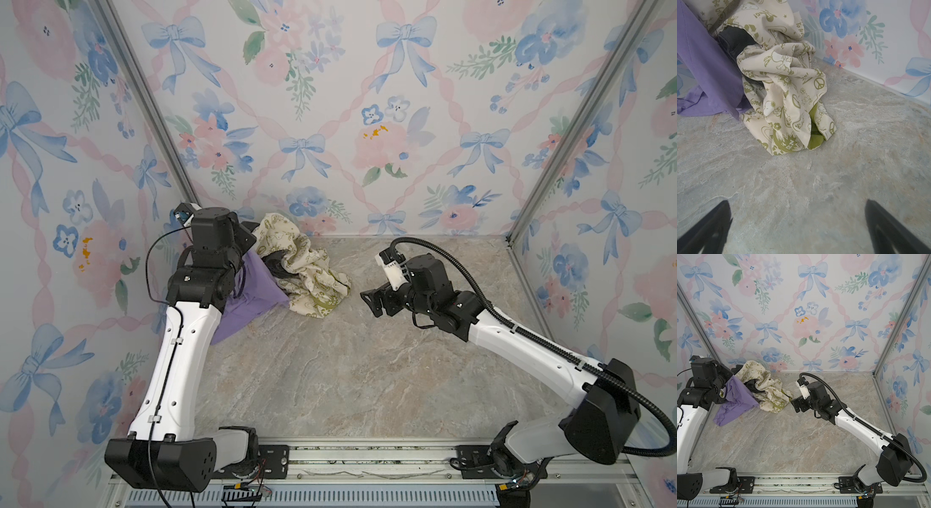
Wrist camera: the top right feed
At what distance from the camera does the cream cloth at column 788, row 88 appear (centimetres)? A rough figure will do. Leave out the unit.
29

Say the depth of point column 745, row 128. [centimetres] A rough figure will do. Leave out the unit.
40

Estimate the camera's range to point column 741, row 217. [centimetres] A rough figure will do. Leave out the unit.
30

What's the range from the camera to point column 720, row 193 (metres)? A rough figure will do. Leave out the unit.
0.32

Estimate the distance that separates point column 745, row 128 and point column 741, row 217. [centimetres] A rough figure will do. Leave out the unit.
21

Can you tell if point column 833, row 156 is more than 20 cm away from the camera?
Yes

